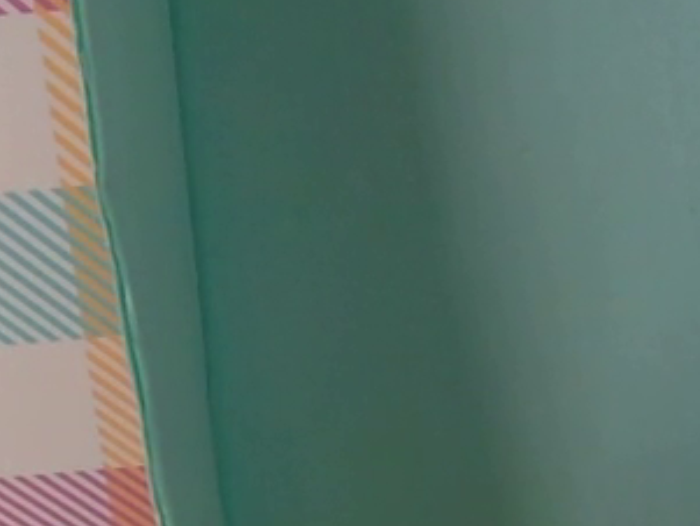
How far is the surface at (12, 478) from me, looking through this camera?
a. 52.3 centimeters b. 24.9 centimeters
a. 52.3 centimeters
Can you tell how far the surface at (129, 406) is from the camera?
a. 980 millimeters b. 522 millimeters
b. 522 millimeters
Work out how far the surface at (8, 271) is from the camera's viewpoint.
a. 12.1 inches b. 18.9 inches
b. 18.9 inches
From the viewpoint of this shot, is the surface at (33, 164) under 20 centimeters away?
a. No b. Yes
a. No
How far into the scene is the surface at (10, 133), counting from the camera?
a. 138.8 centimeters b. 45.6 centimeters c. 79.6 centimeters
b. 45.6 centimeters
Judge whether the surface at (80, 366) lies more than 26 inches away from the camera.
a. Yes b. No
b. No
